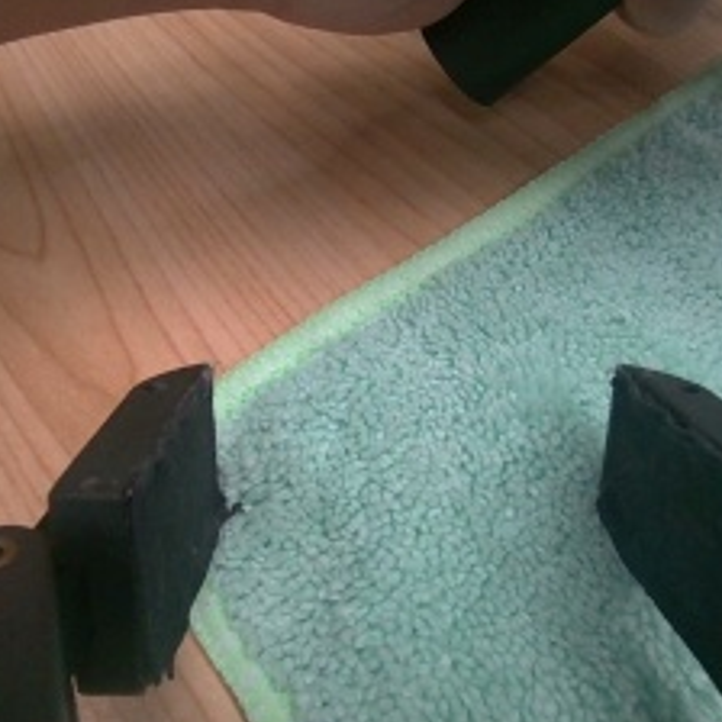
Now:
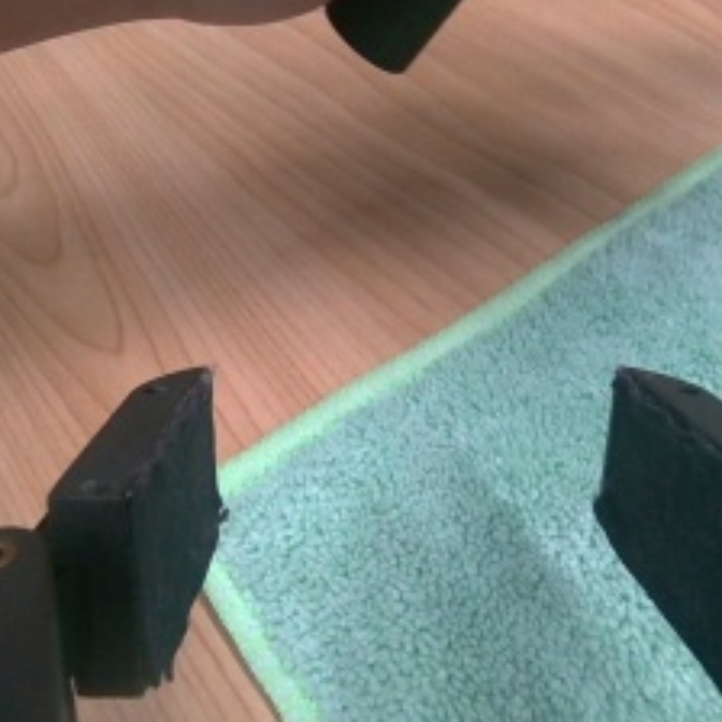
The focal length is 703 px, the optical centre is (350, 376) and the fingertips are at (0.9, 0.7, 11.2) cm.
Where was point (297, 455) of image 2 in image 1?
[264, 394]
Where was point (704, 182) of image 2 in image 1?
out of view
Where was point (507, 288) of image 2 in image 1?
[517, 191]
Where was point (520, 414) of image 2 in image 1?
[538, 340]
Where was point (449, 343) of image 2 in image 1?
[451, 255]
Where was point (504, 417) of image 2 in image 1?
[517, 344]
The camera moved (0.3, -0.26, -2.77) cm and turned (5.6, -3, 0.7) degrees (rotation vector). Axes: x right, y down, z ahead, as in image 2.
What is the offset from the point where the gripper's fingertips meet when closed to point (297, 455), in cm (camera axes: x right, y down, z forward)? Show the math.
In image 1: (264, 394)
Lens distortion: small
Without the rotation = (264, 394) rotated by (-5.6, 3, -0.7) degrees = (301, 464)
Parallax in y = 464 - 455 = 9 px, too small to triangulate
Depth ~ 14.5 cm
Right of the camera = (x - centre x) * depth / focal length = (297 - 350) * 14.5 / 703 = -1.1 cm
Down from the camera = (y - centre y) * depth / focal length = (455 - 376) * 14.5 / 703 = 1.6 cm
Offset = (right, down, depth) - fingertips = (-1.1, 1.6, 14.5) - (0.9, 0.7, 11.2) = (-2.0, 0.9, 3.3) cm
Would the fingertips close on that exact spot? no
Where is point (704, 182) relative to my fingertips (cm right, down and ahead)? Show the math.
In image 1: out of view, so can't triangulate
Depth ~ 18.8 cm
Right of the camera = (x - centre x) * depth / focal length = (704 - 350) * 18.8 / 703 = 9.5 cm
Down from the camera = (y - centre y) * depth / focal length = (182 - 376) * 18.8 / 703 = -5.2 cm
Offset = (right, down, depth) - fingertips = (9.5, -5.2, 18.8) - (0.9, 0.7, 11.2) = (8.6, -5.9, 7.6) cm
Would the fingertips close on that exact spot? no
